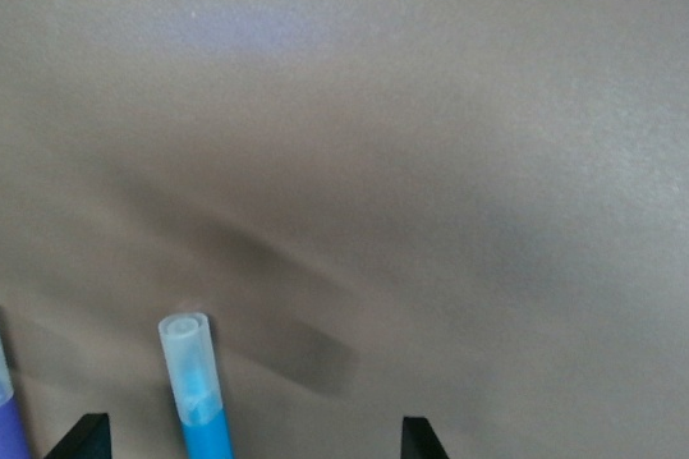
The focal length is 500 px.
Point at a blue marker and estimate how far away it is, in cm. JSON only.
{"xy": [184, 333], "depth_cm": 15.4}
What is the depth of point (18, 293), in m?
0.16
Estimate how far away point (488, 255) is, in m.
0.15
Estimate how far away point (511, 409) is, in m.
0.17
